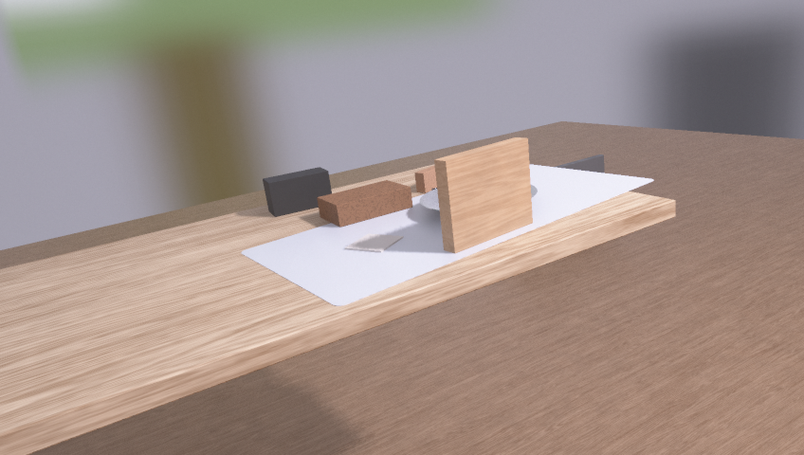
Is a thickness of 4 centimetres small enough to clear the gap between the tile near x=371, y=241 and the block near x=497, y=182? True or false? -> True.
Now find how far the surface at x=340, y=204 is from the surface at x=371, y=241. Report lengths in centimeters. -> 12 centimetres.
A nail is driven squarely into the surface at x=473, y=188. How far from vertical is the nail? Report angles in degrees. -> 90 degrees.
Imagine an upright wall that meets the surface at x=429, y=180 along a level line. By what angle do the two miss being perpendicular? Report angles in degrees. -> 89 degrees.
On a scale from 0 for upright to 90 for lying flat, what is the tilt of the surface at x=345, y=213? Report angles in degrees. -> 0 degrees.
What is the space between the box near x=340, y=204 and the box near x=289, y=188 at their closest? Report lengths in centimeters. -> 7 centimetres.
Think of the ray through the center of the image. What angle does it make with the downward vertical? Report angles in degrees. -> 73 degrees.
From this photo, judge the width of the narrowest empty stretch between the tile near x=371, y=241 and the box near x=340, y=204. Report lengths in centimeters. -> 8 centimetres.
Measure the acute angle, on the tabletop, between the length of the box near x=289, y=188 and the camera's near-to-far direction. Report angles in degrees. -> 67 degrees.
